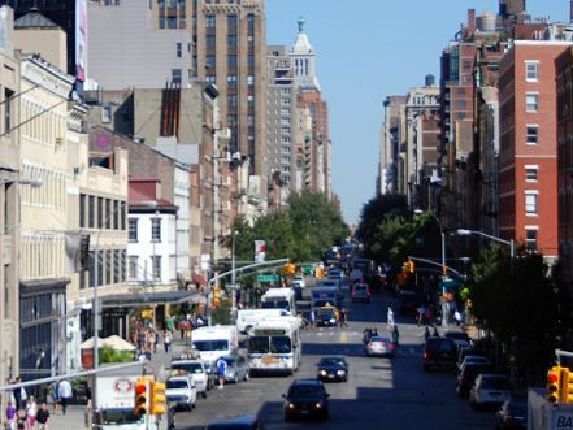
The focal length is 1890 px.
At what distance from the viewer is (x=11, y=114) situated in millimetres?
76246

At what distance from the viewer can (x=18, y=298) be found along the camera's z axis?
7913 centimetres

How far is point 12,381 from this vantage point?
7710 centimetres

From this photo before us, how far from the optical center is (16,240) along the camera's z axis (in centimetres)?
7811

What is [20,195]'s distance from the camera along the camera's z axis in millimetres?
78928

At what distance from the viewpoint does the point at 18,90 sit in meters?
78.2

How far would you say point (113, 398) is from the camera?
68219mm

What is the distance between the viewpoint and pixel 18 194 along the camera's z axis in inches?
3093

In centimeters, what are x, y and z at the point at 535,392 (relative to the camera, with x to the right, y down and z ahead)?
(667, 478, 5205)

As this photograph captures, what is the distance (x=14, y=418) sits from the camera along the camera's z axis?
71751 millimetres
